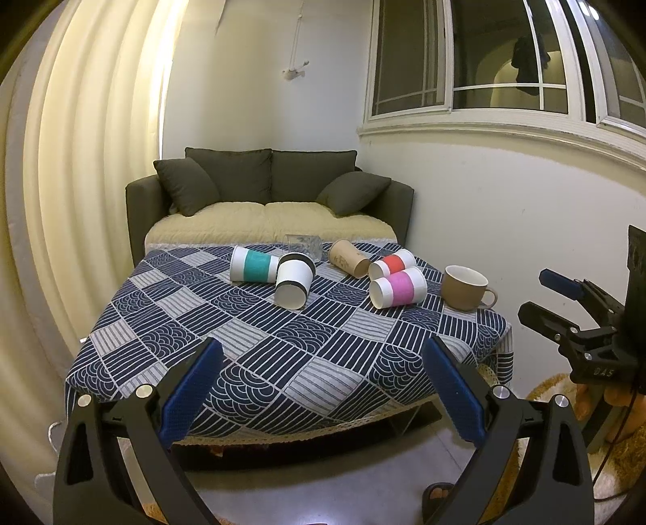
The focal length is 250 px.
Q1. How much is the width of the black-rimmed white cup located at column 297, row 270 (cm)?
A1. 6.0 centimeters.

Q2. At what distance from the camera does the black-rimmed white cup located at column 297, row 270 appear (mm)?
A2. 436 millimeters.

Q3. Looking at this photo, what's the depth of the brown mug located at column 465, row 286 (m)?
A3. 0.432 meters.

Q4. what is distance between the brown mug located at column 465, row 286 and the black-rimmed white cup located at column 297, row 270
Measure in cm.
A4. 32.4 centimeters.

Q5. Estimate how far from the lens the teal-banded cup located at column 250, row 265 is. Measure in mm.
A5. 467 millimeters.

